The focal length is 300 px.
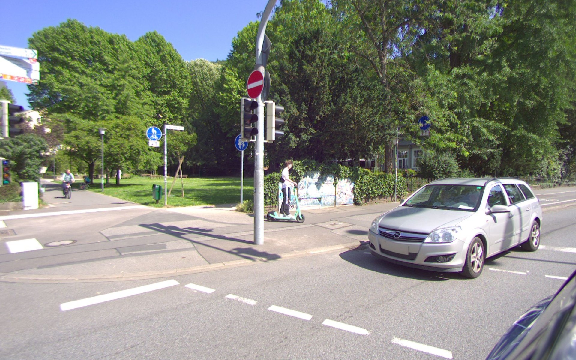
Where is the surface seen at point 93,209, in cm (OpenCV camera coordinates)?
(-778, 130, 1217)

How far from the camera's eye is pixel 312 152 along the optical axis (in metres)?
12.7

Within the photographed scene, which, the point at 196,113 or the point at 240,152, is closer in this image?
the point at 240,152

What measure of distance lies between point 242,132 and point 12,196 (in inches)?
447

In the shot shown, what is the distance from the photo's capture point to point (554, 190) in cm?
2019

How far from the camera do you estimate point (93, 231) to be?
8.01m

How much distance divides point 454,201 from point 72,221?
35.2 feet

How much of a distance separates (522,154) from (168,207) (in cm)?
2199

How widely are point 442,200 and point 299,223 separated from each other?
391cm

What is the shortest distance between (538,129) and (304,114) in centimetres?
1982

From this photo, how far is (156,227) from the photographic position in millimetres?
8266

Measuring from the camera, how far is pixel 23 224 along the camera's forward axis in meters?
8.93

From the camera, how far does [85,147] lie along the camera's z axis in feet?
71.6

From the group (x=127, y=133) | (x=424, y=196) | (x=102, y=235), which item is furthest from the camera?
(x=127, y=133)

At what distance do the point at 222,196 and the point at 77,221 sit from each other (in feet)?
27.1

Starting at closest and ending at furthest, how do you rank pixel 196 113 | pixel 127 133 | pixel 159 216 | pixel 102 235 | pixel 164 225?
pixel 102 235, pixel 164 225, pixel 159 216, pixel 127 133, pixel 196 113

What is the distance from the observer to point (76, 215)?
34.9 ft

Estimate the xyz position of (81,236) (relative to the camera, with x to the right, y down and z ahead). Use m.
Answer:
(-5.00, 1.41, 7.34)

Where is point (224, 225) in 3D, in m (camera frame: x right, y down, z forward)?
(-1.70, 1.33, 8.50)

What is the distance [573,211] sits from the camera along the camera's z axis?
11.6m

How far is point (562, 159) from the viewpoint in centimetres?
2496

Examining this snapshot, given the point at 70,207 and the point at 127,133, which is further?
the point at 127,133

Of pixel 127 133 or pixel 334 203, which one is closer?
pixel 334 203
